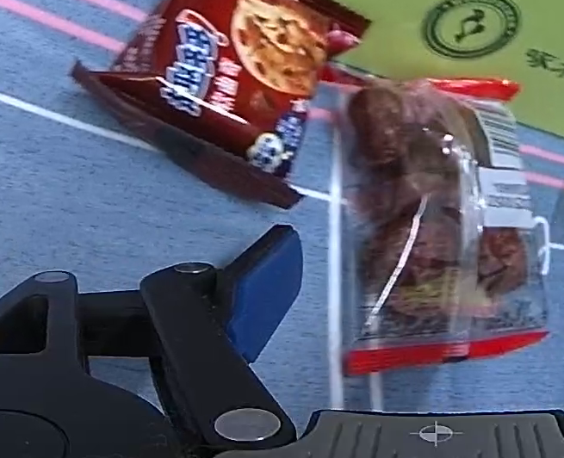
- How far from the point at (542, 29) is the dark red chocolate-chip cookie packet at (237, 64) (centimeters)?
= 11.2
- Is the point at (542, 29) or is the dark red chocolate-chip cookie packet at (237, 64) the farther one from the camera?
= point at (542, 29)
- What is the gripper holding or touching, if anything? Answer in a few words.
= Nothing that can be seen
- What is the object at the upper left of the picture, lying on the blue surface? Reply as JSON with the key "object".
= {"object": "dark red packet with a cookie pictured on it"}
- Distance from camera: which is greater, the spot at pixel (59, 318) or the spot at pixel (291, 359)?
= spot at pixel (291, 359)
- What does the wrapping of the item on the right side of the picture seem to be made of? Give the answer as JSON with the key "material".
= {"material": "clear plastic"}
